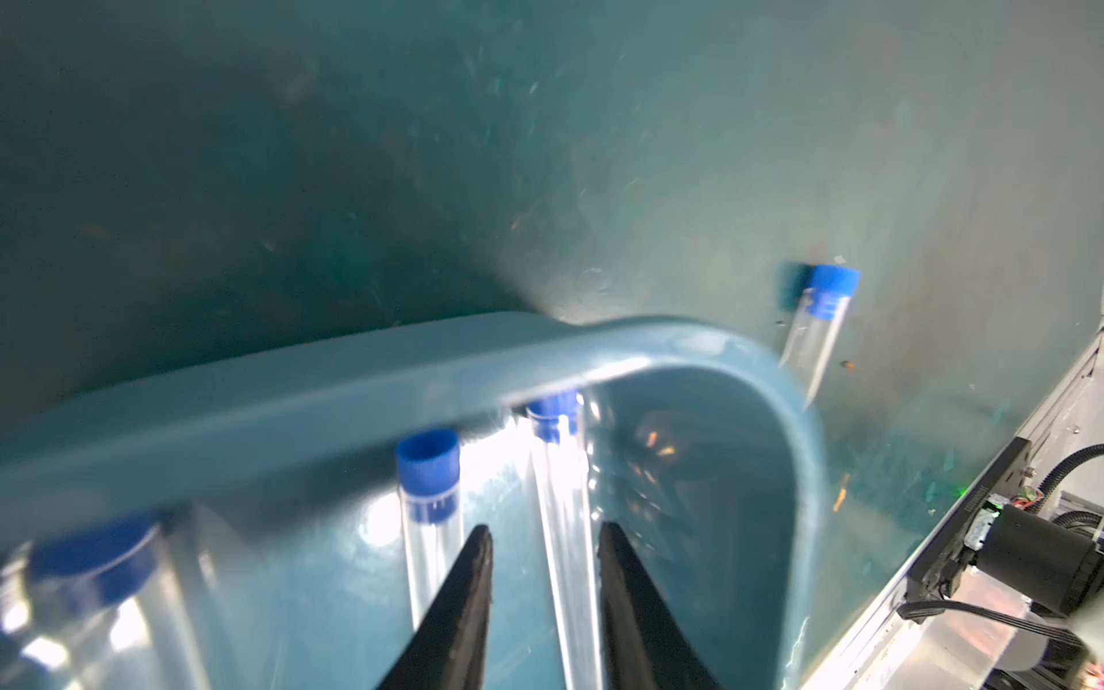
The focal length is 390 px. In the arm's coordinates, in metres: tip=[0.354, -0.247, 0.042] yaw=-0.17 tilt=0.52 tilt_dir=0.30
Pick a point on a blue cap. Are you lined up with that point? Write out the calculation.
Blue cap: at (427, 456)
Spot straight below the gripper: (506, 488)
Gap right in the image ≈ -0.024 m
Gap up in the image ≈ 0.023 m
Image right, in the arm's axes = (cos(yaw), sin(yaw)) = (cos(-0.17), sin(-0.17)) = (0.986, -0.169)
Image up, in the arm's axes = (-sin(yaw), cos(yaw)) = (0.169, 0.986)
Move = gap right * image right + gap up * image up = -0.024 * (0.986, -0.169) + 0.023 * (0.169, 0.986) = (-0.020, 0.027) m
Target = tip + move = (0.354, -0.247) + (-0.020, 0.027) = (0.334, -0.220) m
Distance to move = sqrt((-0.020)^2 + 0.027^2) = 0.034 m
Lined up (within 0.02 m)? 0.034 >= 0.02, so no
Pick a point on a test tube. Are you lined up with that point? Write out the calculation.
Test tube: at (825, 298)
Spot straight below the gripper: (506, 488)
Gap right in the image ≈ 0.140 m
Gap up in the image ≈ 0.045 m
Image right, in the arm's axes = (cos(yaw), sin(yaw)) = (cos(-0.17), sin(-0.17)) = (0.986, -0.169)
Image up, in the arm's axes = (-sin(yaw), cos(yaw)) = (0.169, 0.986)
Move = gap right * image right + gap up * image up = 0.140 * (0.986, -0.169) + 0.045 * (0.169, 0.986) = (0.146, 0.021) m
Target = tip + move = (0.354, -0.247) + (0.146, 0.021) = (0.500, -0.226) m
Distance to move = sqrt(0.146^2 + 0.021^2) = 0.148 m
Lined up (within 0.02 m)? 0.148 >= 0.02, so no
